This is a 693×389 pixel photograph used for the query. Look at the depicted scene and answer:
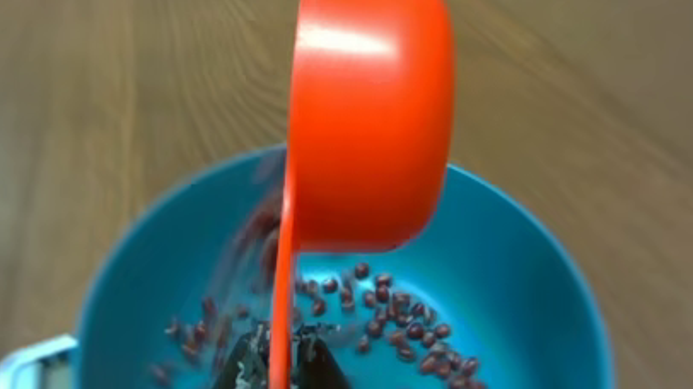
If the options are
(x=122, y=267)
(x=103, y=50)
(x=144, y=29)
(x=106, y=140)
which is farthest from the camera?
(x=144, y=29)

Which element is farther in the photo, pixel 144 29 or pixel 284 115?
pixel 144 29

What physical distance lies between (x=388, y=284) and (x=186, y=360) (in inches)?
3.75

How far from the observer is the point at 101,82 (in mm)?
461

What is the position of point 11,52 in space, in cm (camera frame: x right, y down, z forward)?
(-32.2, -13.6, 49.6)

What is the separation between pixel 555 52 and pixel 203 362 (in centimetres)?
43.3

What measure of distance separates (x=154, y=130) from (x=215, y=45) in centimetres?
13.8

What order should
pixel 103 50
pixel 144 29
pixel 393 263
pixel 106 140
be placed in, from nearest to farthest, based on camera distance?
pixel 393 263, pixel 106 140, pixel 103 50, pixel 144 29

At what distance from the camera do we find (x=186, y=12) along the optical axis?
22.08 inches

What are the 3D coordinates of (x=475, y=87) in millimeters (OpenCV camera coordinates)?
(107, -90, 470)

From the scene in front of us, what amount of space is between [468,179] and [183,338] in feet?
0.437

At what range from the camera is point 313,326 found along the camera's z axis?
0.249m

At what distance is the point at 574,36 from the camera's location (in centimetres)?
49.2

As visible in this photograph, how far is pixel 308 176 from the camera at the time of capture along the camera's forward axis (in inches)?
3.80

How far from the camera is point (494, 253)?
0.748ft

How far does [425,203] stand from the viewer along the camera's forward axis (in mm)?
104

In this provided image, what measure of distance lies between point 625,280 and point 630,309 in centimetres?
2.0

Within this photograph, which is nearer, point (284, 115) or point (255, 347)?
point (255, 347)

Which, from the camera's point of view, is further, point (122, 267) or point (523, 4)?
point (523, 4)

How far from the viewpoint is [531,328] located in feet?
0.699

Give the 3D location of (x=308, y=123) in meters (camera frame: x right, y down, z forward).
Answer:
(-0.007, -0.012, 0.094)

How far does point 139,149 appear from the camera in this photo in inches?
15.61
